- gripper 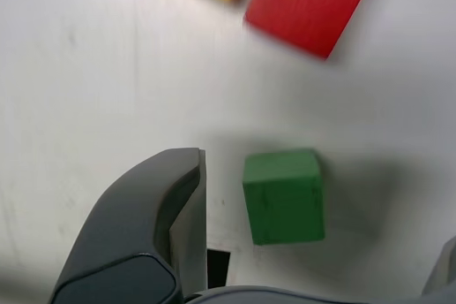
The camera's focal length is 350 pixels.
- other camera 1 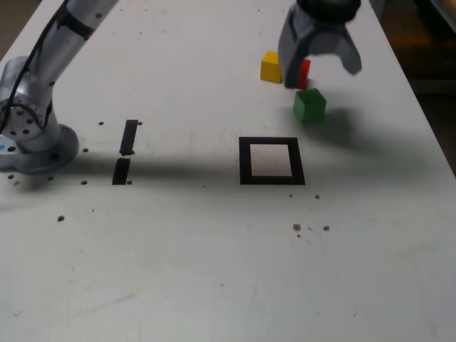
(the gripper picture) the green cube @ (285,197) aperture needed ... 37 millimeters.
